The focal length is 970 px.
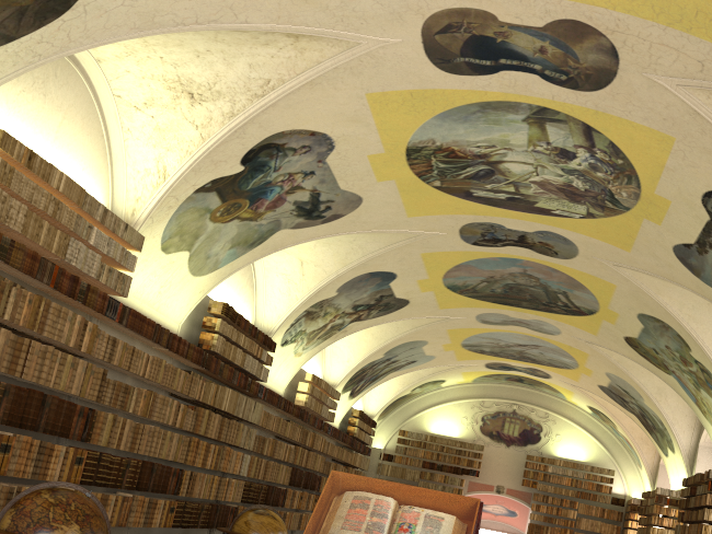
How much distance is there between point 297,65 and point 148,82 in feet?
6.83

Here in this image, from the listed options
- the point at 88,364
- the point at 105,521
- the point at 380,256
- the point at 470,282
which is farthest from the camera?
the point at 470,282

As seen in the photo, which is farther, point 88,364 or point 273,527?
point 273,527

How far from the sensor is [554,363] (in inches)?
1236

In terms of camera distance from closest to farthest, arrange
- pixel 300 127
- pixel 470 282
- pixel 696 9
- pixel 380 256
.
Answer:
pixel 696 9 < pixel 300 127 < pixel 380 256 < pixel 470 282

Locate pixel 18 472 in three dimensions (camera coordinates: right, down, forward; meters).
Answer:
(-4.01, 2.45, 11.73)

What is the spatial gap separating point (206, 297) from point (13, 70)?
8.77 metres

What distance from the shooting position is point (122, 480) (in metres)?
14.6

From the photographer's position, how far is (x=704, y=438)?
26.8m

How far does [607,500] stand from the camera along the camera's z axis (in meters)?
35.6

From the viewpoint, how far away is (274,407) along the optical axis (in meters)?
22.9

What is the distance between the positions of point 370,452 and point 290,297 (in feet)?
52.6

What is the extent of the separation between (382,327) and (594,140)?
14.9 m

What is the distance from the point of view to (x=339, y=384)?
2939 centimetres

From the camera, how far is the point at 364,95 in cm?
1360

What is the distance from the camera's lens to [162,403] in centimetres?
1574

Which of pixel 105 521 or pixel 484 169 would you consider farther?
pixel 484 169

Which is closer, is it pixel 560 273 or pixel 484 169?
pixel 484 169

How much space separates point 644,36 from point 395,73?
11.4ft

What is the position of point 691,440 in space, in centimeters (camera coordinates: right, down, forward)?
(967, 499, 2714)

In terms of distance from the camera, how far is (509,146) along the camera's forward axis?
14.9 meters

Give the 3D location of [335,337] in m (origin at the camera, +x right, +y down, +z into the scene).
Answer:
(-0.52, 1.85, 25.38)

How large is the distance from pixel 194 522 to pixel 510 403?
863 inches
